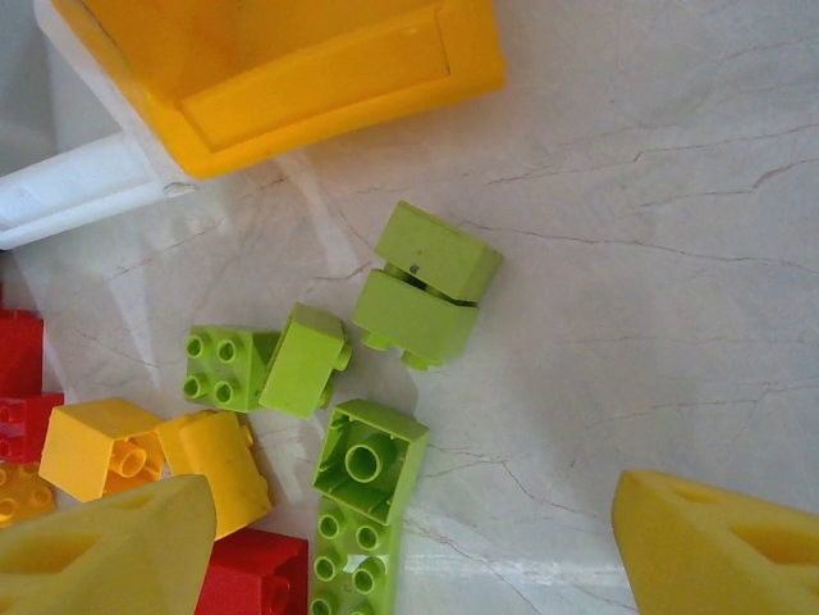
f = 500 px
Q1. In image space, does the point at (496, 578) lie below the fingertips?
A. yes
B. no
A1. A

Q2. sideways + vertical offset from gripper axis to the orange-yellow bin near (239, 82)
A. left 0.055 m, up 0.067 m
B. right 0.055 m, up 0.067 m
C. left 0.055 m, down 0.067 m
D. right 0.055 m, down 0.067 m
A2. A

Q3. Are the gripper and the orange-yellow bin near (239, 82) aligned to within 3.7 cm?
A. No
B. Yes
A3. A

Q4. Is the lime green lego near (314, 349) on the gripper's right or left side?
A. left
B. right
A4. A

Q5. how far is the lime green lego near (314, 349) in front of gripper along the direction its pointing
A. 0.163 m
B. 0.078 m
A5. B

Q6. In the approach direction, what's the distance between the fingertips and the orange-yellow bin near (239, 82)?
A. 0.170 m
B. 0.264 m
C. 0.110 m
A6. C

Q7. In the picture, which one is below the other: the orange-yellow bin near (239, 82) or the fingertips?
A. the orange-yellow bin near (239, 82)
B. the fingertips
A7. B

